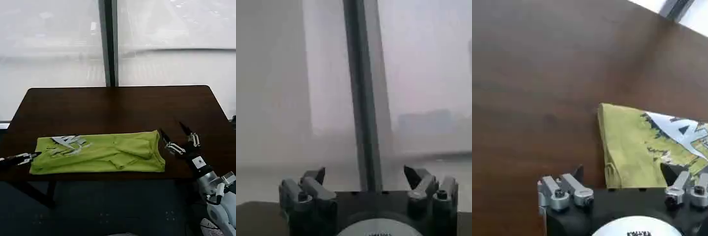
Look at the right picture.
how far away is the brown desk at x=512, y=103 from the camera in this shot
26.5 cm

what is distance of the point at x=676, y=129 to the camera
31.8 cm

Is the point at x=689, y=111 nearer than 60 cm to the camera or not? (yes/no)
yes

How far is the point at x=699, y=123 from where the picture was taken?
34.3 cm

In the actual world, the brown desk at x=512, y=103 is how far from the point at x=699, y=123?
29.1 cm

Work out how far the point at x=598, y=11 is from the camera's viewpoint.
46.1 cm

